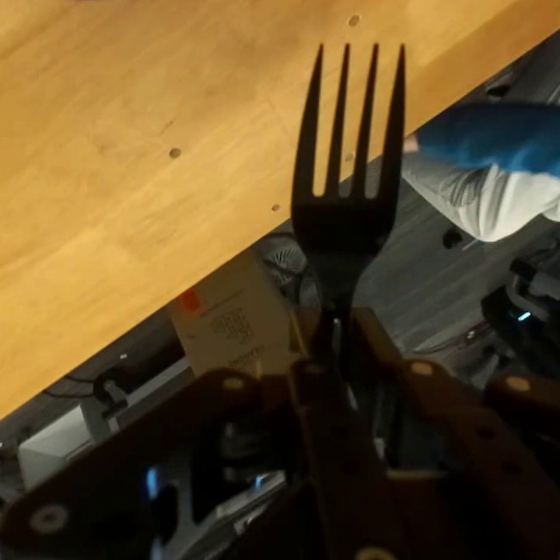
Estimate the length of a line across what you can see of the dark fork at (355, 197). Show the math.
Physical size ≈ 2.9 cm
Opposite edges: (293, 192), (396, 201)
Size in the image = √((396 - 293)² + (201 - 192)²) = 103 px
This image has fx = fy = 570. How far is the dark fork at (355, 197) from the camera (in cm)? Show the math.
Depth = focal length · physical size / size in the image = 570 · 2.9 / 103 = 16.0 cm
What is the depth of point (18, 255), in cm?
43.7
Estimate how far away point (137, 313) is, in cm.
55.7
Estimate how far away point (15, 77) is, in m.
0.333
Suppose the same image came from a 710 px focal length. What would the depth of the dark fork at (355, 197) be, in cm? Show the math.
Depth = focal length · physical size / size in the image = 710 · 2.9 / 103 = 20.0 cm
